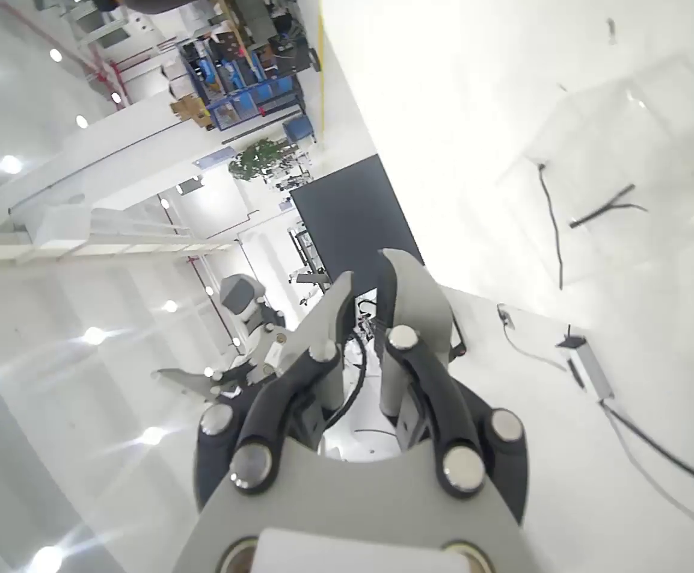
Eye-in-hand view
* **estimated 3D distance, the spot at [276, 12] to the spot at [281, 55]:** 0.471 metres
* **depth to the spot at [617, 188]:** 0.174 metres
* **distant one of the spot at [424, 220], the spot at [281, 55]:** the spot at [281, 55]
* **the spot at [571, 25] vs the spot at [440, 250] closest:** the spot at [571, 25]
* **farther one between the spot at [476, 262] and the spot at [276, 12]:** the spot at [276, 12]
